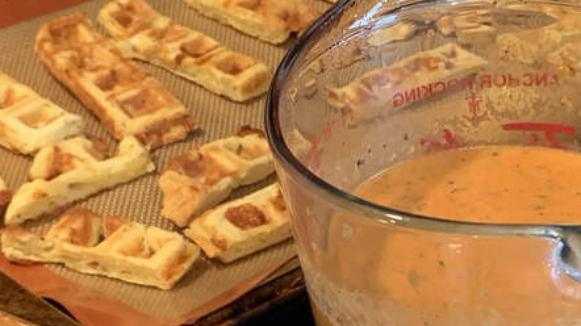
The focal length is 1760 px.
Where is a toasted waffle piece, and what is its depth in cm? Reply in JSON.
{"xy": [104, 247], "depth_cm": 80.1}
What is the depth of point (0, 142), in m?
0.913
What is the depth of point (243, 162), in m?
0.876
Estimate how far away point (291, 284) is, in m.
0.724
